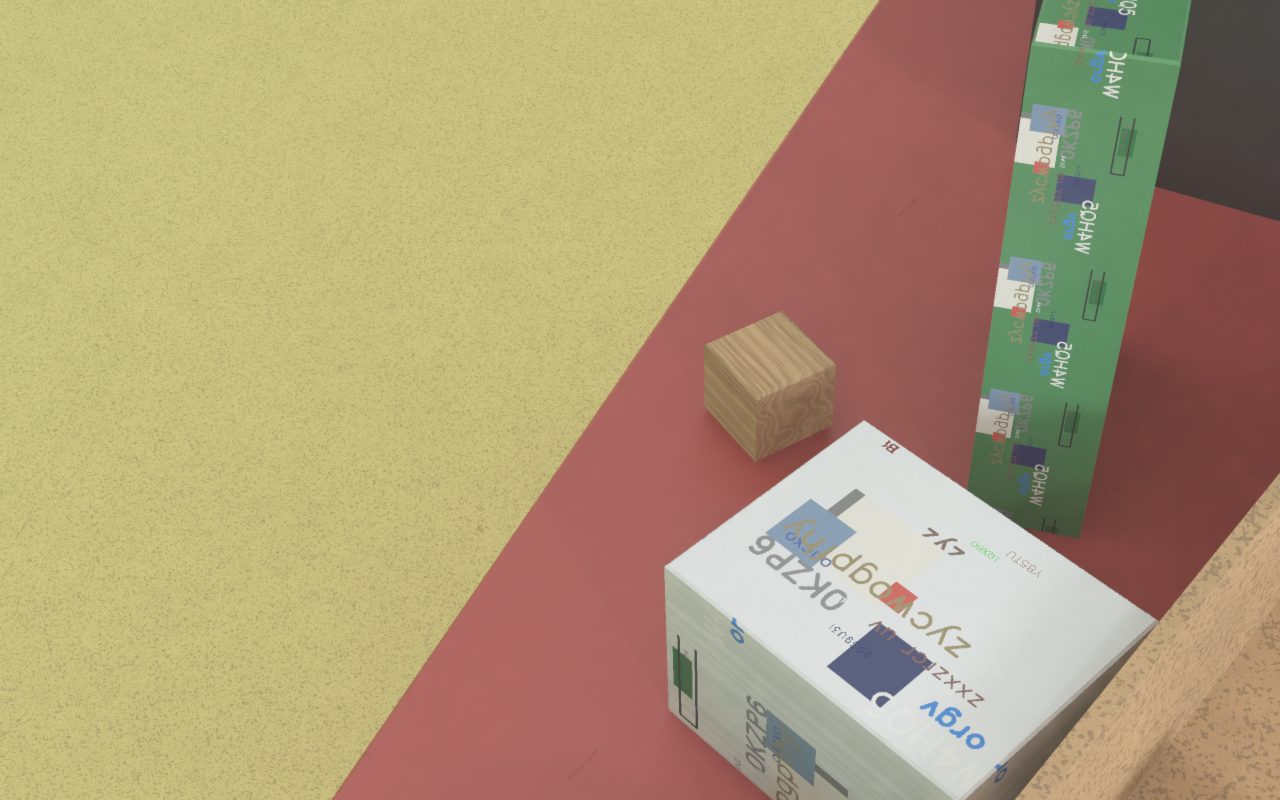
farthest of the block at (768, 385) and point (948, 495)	the block at (768, 385)
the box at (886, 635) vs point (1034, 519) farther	point (1034, 519)
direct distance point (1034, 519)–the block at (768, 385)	94 mm
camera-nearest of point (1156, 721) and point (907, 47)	point (1156, 721)
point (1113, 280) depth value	499 mm
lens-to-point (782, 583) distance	479 mm
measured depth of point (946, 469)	597 mm
